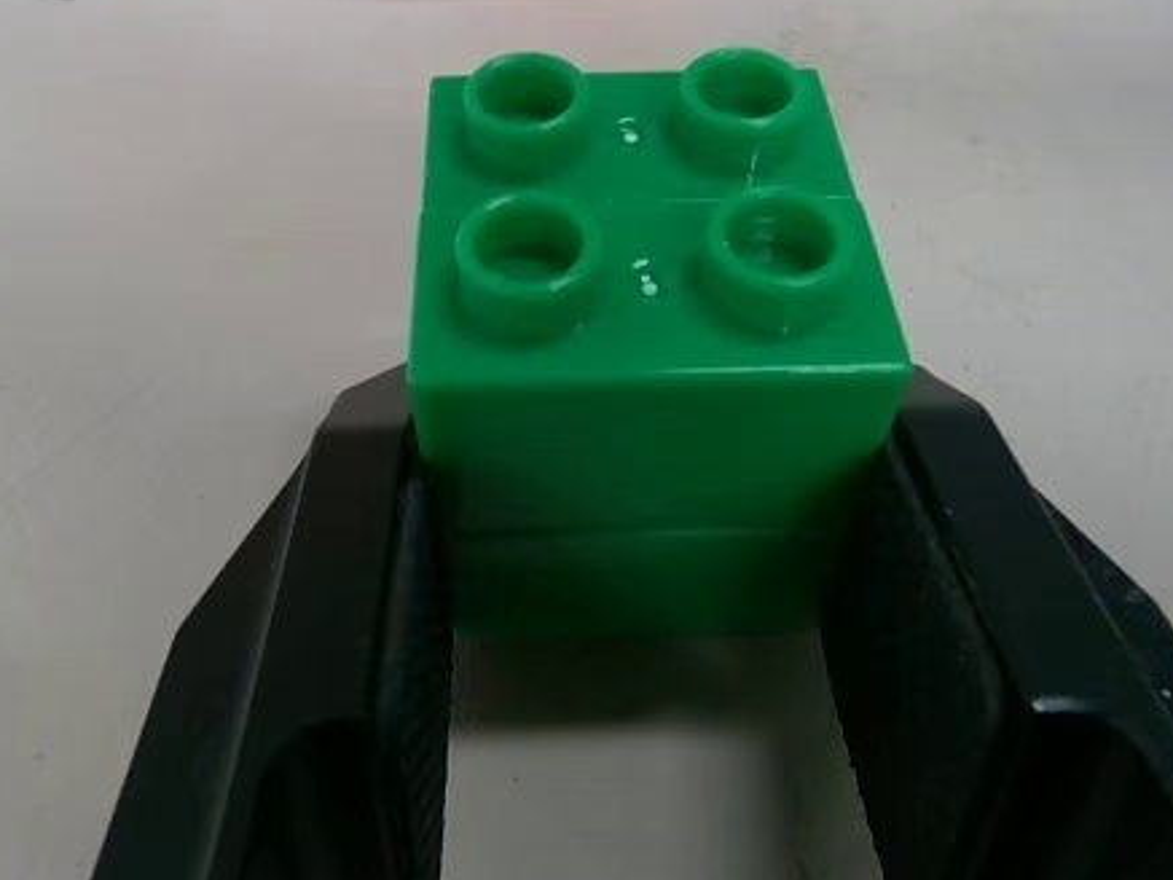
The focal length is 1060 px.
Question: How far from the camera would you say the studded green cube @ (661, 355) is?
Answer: 2.8 in.

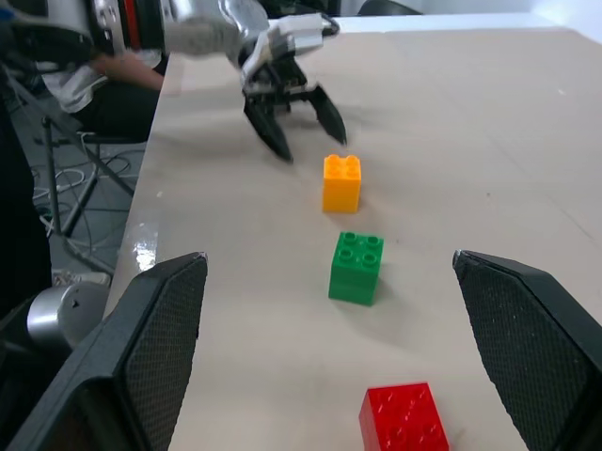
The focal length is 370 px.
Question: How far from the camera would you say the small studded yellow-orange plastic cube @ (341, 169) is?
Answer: 12.1 in.

